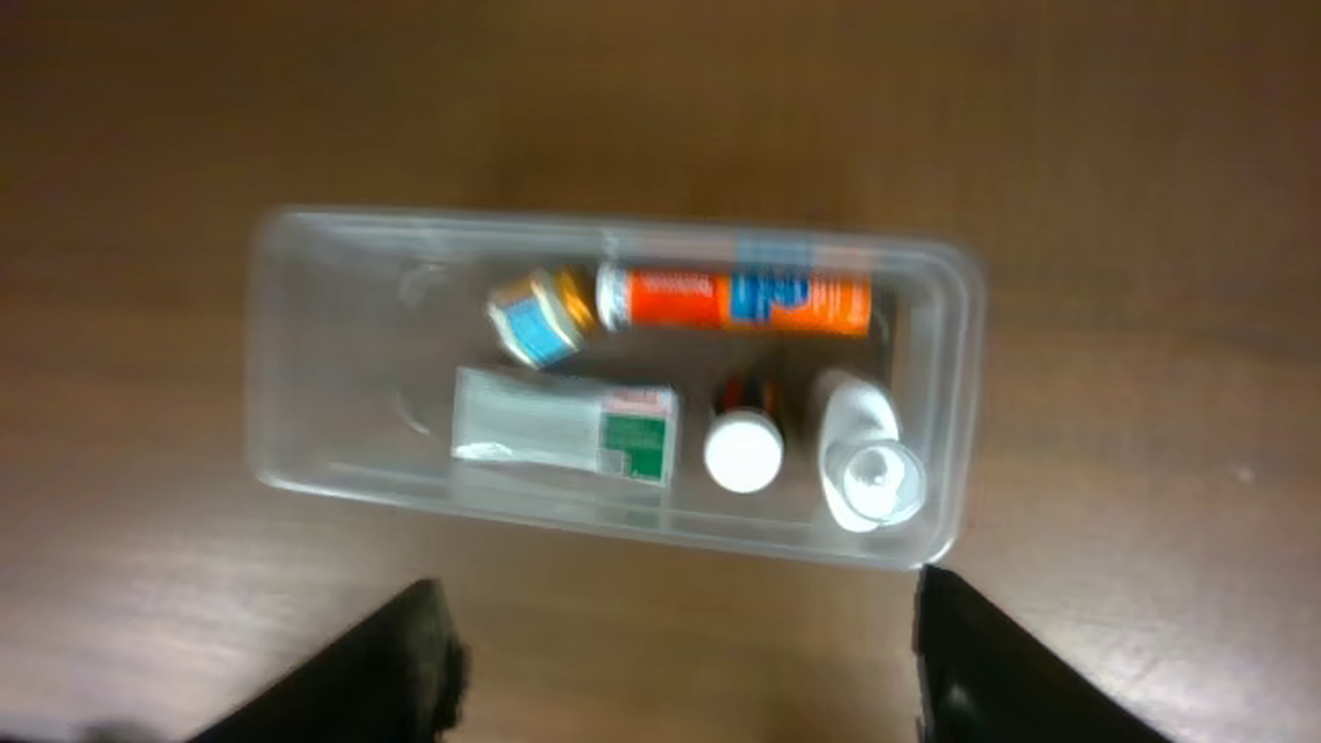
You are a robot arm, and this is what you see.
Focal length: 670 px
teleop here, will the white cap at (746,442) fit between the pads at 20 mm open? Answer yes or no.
no
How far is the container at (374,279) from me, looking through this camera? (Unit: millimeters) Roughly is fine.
approximately 409 mm
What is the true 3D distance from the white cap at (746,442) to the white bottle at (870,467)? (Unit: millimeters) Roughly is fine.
approximately 47 mm
